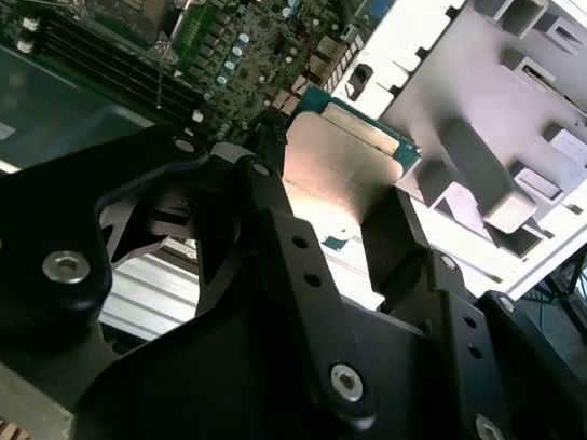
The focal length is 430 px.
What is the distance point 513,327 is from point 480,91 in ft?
1.094

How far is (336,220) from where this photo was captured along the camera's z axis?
16.2 centimetres

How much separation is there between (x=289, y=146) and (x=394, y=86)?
0.282 meters

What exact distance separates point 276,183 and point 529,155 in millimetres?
389

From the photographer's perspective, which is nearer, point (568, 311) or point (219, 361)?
point (219, 361)

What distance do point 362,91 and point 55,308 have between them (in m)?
0.193

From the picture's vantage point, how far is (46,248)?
0.069 meters

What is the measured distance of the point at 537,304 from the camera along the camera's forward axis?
1660 mm

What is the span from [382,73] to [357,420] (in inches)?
14.41

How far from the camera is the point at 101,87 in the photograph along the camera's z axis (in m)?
0.377

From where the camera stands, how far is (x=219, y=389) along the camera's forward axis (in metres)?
0.064

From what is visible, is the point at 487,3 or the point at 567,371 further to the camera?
the point at 487,3

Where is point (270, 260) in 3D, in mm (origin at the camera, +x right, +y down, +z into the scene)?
(-5, 8, 85)

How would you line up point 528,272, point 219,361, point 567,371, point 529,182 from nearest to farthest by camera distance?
point 219,361 < point 567,371 < point 529,182 < point 528,272

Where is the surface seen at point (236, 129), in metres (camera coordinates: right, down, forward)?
(-0.053, -0.084, 0.397)

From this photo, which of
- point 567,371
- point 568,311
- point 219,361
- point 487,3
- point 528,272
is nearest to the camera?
point 219,361

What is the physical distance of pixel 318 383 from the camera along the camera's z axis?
0.207 ft

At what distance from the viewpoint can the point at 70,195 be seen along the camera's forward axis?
80 mm

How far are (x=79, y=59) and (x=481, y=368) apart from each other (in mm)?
393

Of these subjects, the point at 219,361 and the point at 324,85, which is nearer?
the point at 219,361

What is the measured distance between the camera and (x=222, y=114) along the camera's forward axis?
388 millimetres

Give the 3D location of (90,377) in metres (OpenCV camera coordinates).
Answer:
(-0.030, 0.024, 0.065)

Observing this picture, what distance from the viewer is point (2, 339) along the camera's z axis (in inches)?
2.50
